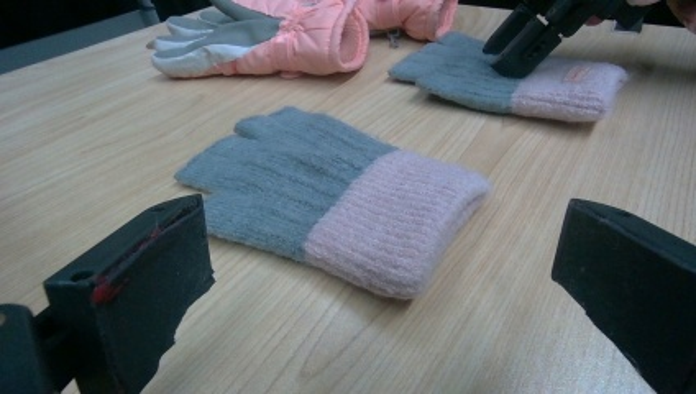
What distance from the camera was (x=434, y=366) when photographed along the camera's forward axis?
121 millimetres

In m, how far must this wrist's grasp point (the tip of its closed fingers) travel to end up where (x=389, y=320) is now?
0.045

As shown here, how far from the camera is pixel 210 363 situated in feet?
0.419

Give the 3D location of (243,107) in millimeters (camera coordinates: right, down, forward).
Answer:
(-81, -70, 275)

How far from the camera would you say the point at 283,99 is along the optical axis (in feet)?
0.918

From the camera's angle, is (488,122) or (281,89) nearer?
(488,122)

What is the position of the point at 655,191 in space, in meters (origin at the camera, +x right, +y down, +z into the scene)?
(0.152, -0.003, 0.175)

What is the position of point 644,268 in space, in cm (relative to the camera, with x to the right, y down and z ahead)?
(5.5, 1.3, 6.5)

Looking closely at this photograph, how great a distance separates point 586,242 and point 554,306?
69 millimetres

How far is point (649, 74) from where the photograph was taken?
26.5cm

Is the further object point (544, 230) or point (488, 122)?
point (488, 122)

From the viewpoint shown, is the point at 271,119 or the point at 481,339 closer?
the point at 481,339

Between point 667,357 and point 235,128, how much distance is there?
0.226 metres

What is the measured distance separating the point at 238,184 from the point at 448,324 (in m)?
0.124

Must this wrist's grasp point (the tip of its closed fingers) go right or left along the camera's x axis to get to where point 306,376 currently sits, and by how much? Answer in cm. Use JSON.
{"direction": "left", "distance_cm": 2.4}

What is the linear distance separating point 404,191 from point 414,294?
0.152 ft

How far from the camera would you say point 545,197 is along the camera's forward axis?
6.97 inches

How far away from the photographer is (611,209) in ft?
0.256

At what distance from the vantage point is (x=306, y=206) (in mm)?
169

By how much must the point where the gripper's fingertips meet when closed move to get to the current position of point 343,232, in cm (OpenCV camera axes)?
(-1.1, 0.7, 3.6)

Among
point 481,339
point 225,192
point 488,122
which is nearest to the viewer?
point 481,339

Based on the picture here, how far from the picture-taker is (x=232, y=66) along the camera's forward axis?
0.996 ft

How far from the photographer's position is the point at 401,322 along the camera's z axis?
0.134m

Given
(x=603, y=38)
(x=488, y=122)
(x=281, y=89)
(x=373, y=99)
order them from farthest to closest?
(x=603, y=38)
(x=281, y=89)
(x=373, y=99)
(x=488, y=122)

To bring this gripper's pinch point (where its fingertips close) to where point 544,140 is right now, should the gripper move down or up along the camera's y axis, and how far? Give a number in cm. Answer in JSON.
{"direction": "up", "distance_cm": 4.2}

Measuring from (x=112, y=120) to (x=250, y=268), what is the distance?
205 millimetres

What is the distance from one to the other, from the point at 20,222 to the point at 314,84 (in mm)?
212
